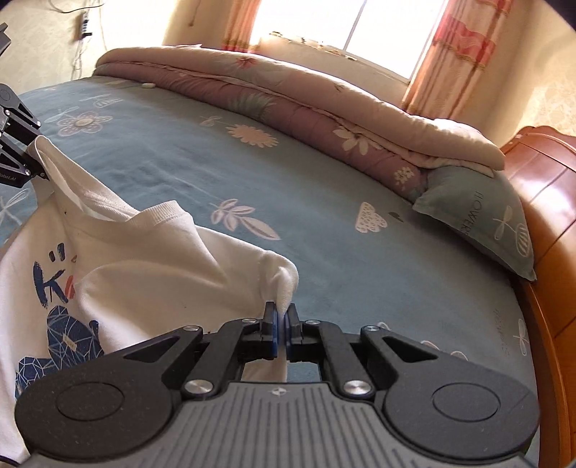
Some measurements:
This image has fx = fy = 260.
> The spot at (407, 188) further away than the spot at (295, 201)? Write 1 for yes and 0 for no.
1
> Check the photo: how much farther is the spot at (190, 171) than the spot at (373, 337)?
15.5 inches
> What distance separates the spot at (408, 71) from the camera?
68.7 inches
